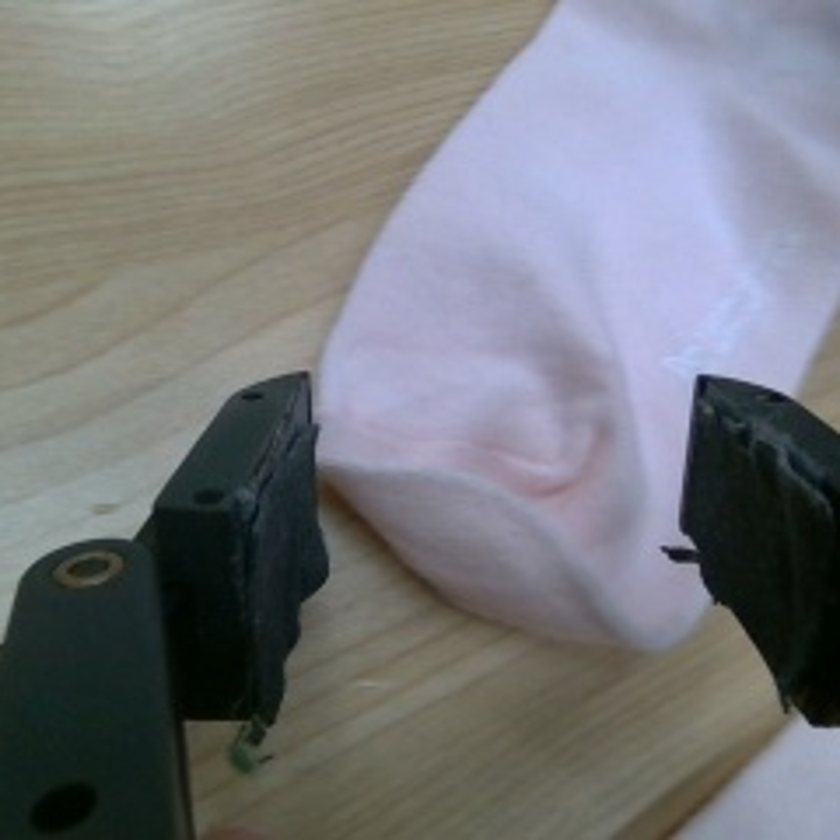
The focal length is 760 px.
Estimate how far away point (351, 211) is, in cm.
13.4
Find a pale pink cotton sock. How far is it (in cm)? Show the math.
Pixel: (624, 236)
Edges: (424, 172), (792, 383)
Apparent size = √((792 - 424)² + (383 - 172)²) = 424 px
Actual size ≈ 8.0 cm
Distance = focal length × actual size / apparent size = 760 × 8.0 / 424 = 14.3 cm
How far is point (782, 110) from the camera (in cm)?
17.1
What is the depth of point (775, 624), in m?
0.079
